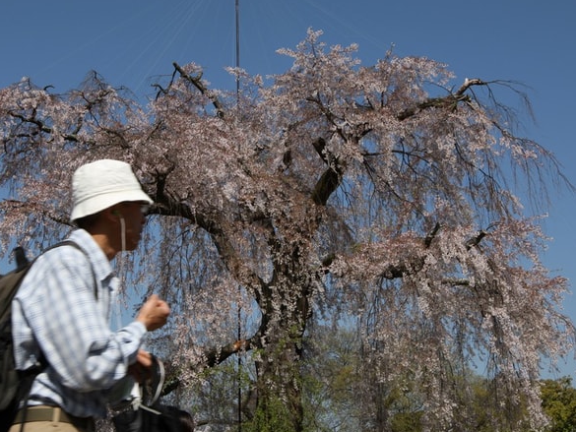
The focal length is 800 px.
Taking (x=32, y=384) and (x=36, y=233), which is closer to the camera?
(x=32, y=384)

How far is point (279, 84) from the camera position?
13.3 metres

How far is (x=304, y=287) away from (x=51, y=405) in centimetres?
1053

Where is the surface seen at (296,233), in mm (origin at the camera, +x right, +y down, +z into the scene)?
(132, 265, 11991)

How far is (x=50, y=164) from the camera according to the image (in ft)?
40.1

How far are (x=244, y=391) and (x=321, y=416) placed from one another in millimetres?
1622

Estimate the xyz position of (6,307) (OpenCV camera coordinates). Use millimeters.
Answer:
(-715, 233, 2006)

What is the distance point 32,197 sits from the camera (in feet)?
36.7

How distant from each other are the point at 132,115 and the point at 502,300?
6.63 m

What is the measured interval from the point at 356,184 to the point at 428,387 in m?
3.32

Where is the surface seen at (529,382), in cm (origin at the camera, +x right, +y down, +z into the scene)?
(345, 238, 1162)

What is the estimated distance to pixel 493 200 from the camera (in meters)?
12.8

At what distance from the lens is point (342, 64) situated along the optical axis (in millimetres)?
12888

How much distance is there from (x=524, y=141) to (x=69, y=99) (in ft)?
23.9

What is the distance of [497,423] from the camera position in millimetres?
12052

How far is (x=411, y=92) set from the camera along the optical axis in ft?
43.1

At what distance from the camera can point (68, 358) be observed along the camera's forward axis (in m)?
1.94

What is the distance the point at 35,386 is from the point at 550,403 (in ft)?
112

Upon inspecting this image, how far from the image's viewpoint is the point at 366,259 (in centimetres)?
1183

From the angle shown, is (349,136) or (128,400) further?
(349,136)

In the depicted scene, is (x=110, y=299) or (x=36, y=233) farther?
(x=36, y=233)
